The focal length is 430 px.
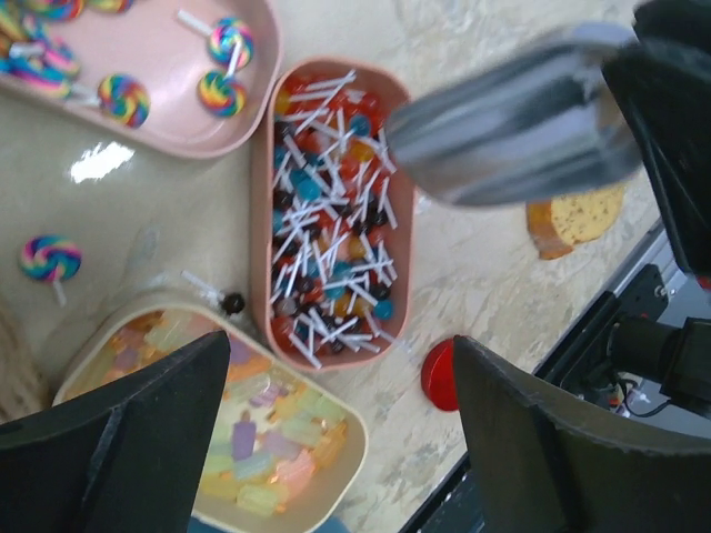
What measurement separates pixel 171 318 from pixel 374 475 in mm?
228

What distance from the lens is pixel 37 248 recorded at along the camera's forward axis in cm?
22.3

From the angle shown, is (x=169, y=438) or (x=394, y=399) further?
(x=394, y=399)

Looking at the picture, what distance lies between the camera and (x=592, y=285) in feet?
1.545

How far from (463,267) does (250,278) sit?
187mm

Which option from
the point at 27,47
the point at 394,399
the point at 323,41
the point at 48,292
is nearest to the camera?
the point at 27,47

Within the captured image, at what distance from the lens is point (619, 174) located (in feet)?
0.479

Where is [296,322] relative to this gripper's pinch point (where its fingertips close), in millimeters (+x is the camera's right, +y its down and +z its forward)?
(-35, 10, 135)

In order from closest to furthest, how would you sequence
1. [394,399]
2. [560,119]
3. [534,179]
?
[560,119] < [534,179] < [394,399]

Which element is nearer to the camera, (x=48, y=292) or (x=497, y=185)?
(x=497, y=185)

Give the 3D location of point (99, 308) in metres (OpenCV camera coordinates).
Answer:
(-0.151, 0.022, 0.246)

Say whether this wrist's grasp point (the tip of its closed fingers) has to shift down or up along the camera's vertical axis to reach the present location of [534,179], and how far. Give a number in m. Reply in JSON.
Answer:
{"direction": "up", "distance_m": 0.059}

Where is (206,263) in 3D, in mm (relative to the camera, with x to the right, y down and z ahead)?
(-98, -4, 271)

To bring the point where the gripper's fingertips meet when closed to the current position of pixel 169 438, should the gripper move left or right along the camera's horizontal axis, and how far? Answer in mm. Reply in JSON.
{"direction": "left", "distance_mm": 37}

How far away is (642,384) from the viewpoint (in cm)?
52.5

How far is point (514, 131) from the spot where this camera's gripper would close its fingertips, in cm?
9.7

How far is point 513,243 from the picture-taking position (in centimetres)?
40.1

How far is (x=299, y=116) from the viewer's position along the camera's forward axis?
10.29 inches

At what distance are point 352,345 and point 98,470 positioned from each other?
224 millimetres

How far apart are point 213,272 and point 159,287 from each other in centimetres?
3.3

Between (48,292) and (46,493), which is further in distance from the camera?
(48,292)

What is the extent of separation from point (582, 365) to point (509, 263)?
0.538 ft

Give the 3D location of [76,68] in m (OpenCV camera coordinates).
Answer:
(-0.142, -0.100, 0.212)

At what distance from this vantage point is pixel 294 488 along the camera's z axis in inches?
12.17

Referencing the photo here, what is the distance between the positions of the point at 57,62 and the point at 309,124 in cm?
12.8

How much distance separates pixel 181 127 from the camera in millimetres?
247

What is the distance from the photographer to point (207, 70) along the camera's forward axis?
24.8 cm
